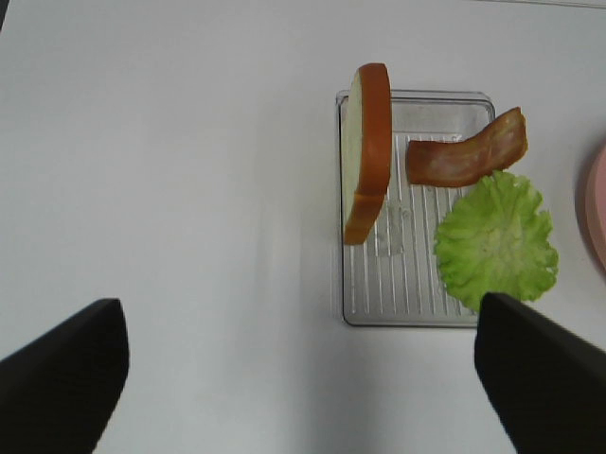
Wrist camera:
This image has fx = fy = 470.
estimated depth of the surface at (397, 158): 43.3 cm
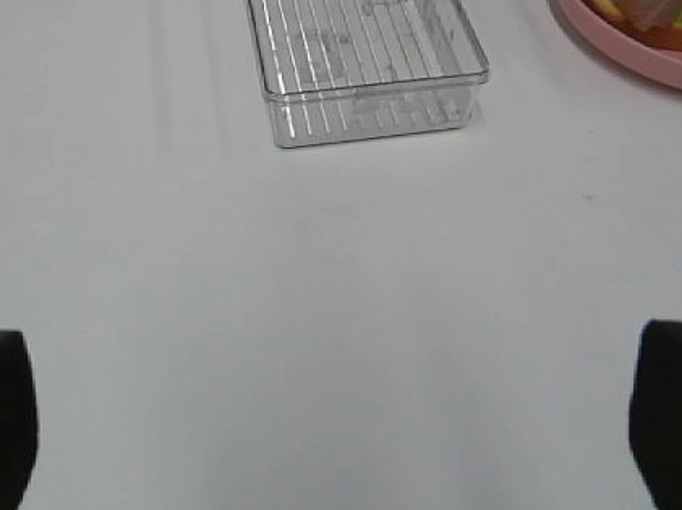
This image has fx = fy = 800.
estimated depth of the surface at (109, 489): 36.1 cm
